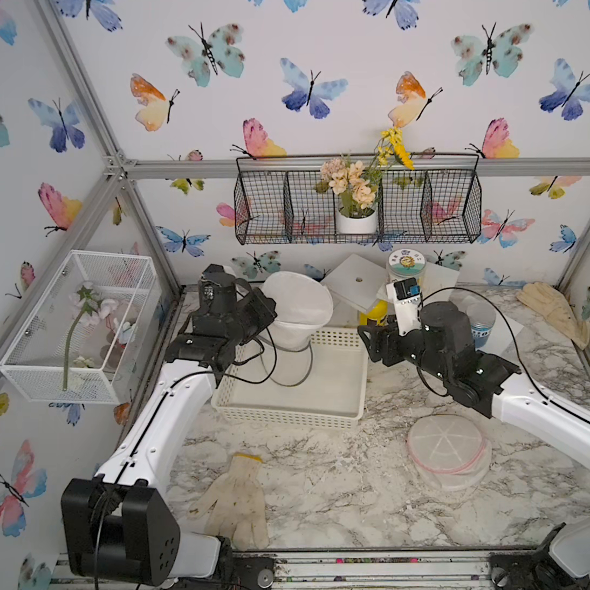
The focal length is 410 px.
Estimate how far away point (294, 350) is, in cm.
85.7
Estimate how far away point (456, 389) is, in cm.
57.8
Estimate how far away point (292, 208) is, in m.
1.018
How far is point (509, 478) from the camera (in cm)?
87.7
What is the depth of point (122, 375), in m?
0.704
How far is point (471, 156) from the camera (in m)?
0.948
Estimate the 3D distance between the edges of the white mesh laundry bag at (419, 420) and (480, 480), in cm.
17.8
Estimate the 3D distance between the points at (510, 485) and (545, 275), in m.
0.667
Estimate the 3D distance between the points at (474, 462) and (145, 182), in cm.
100.3
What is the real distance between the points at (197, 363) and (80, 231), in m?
0.469
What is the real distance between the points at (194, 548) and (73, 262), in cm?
55.5
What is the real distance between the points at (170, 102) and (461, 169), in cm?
65.3
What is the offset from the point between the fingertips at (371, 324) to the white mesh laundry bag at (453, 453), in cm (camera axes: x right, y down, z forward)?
17.3, 26.8, 6.6
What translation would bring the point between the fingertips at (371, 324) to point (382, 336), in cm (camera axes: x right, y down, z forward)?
1.3, 2.1, -8.9
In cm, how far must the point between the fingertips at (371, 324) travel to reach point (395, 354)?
10.3
